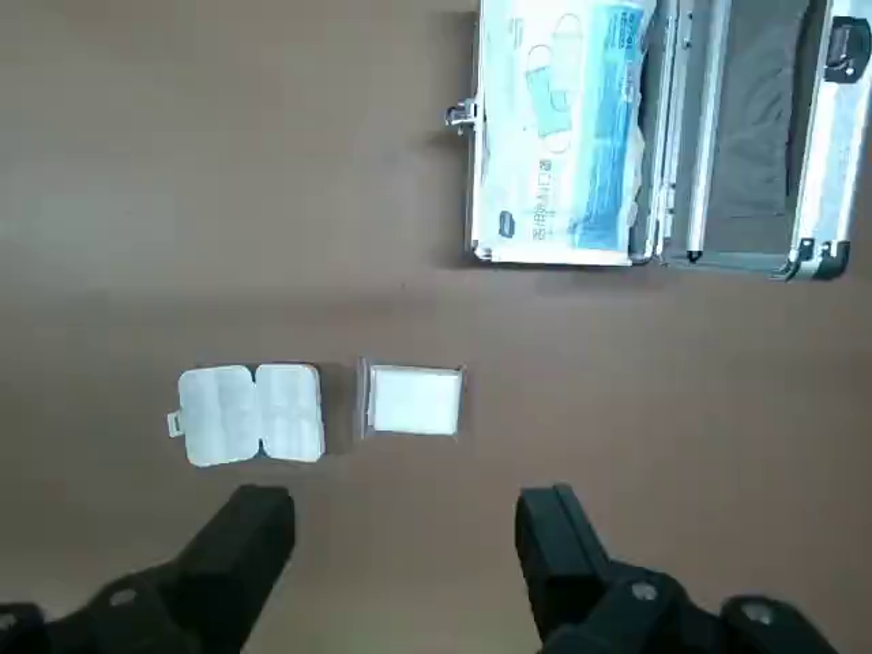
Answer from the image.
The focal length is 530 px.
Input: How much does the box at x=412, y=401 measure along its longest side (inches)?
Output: 4.7 in
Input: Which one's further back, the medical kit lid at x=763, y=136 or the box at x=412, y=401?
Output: the box
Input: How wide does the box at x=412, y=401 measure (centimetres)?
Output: 7.5 cm
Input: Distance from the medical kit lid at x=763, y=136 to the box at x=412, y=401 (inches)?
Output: 15.6 in
